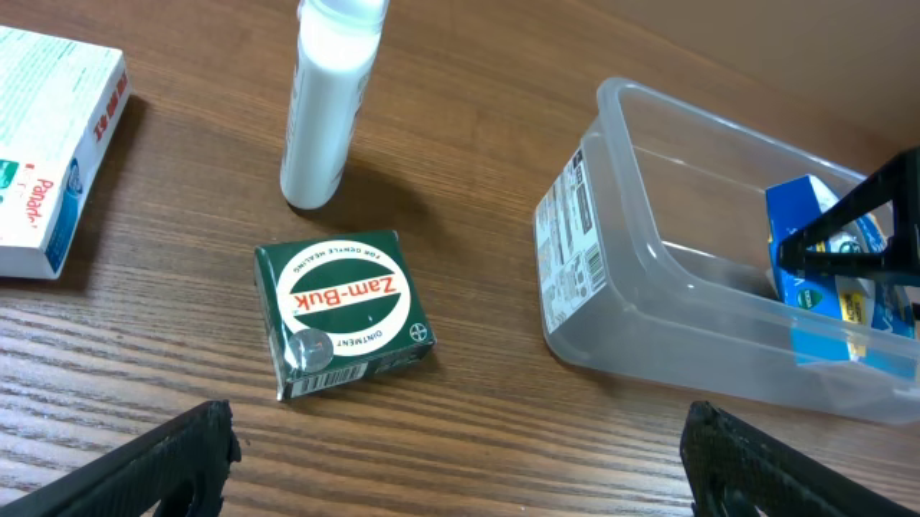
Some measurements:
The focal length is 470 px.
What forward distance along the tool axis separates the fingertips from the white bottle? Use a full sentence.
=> In the gripper's forward direction, the gap from the tips to the white bottle measures 0.128 metres.
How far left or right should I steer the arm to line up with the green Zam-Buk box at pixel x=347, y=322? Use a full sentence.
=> The left/right displacement of the green Zam-Buk box relative to the tool tip is 0.045 metres left.
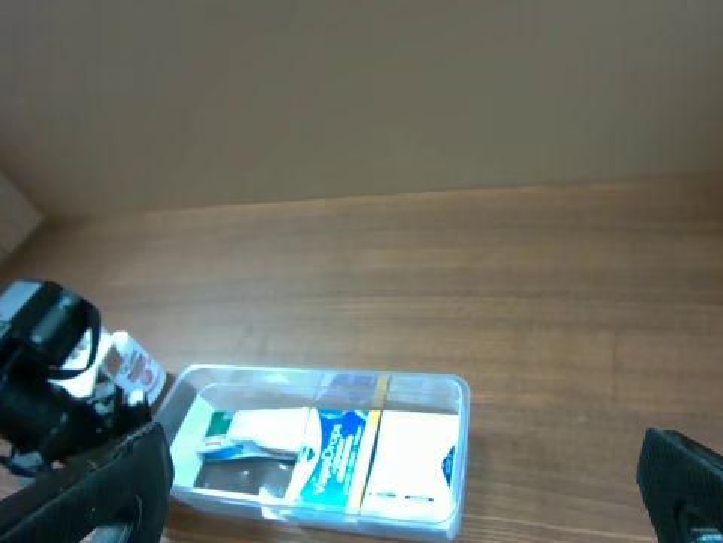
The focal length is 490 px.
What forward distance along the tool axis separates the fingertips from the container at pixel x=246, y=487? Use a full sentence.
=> In the gripper's forward direction, the gap from the tips to the container at pixel x=246, y=487 measures 0.269 metres.
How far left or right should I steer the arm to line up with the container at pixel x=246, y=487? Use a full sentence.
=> The left/right displacement of the container at pixel x=246, y=487 relative to the tool tip is 0.168 metres left.
